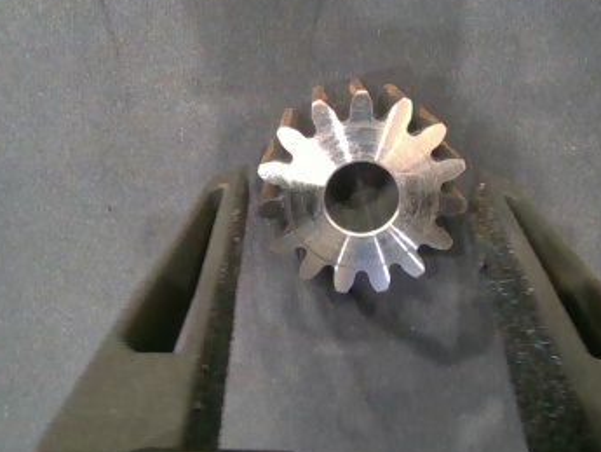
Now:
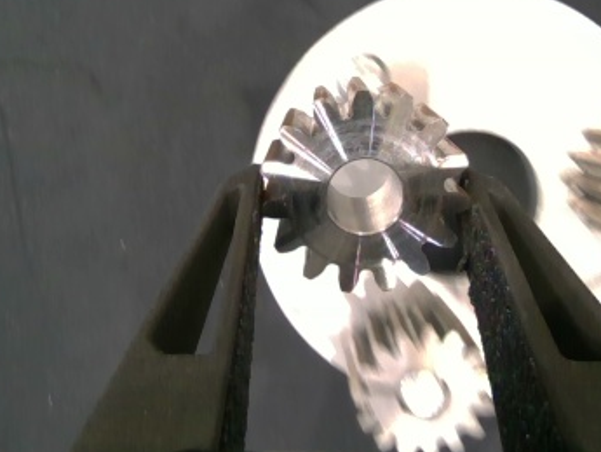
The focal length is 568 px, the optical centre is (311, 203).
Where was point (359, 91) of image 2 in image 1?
moved
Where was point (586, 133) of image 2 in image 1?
out of view
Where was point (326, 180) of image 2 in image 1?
moved
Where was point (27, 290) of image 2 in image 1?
[290, 86]
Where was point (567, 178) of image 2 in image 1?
out of view
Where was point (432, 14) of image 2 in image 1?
out of view
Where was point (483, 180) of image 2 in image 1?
on the gripper
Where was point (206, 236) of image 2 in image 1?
on the gripper
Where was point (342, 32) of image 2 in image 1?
out of view
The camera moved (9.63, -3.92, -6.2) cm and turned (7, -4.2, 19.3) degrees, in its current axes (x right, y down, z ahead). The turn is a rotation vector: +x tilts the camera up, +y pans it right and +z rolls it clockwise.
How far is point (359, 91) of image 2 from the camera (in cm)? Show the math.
Same point in image 1: it moved, so can't triangulate
Depth by eye ≈ 11.5 cm
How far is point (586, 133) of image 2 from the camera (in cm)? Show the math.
Same point in image 1: out of view, so can't triangulate
Depth by eye ≈ 17.9 cm
